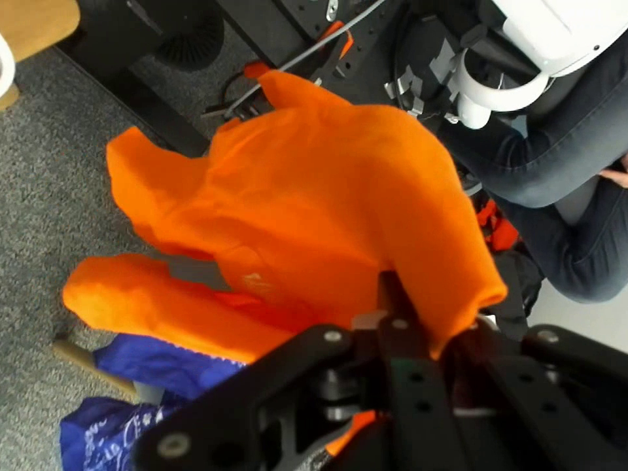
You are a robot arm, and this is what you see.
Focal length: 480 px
**Question:** In this image, which is closer: the spot at (x=228, y=28) or the spot at (x=602, y=92)?
**Answer:** The spot at (x=602, y=92).

**Question:** Say which is nearer to the lens: the spot at (x=505, y=180) or the orange clothing near (x=304, y=197).
**Answer:** The orange clothing near (x=304, y=197).

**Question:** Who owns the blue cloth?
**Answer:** I can't tell from the photo who owns the blue cloth.

**Question:** The spot at (x=91, y=135) or the spot at (x=169, y=353), farther from camera?
**Answer:** The spot at (x=91, y=135).

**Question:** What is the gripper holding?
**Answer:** It is holding an orange piece of fabric that looks like a garment.

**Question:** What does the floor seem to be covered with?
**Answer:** It seems to be covered with grey carpet.

